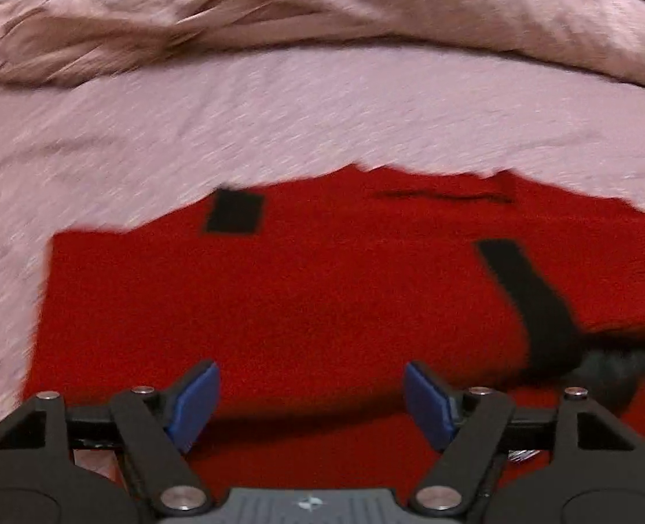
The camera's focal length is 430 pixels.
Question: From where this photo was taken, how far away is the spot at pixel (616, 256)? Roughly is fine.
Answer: 28 cm

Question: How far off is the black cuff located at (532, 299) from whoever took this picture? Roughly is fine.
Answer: 24 cm

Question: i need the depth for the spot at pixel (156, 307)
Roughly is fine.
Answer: 22 cm

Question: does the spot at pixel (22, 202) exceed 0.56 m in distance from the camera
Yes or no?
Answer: no

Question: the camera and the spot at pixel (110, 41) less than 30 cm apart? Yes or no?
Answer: no

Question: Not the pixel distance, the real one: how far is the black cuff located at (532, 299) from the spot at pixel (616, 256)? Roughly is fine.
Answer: 11 cm

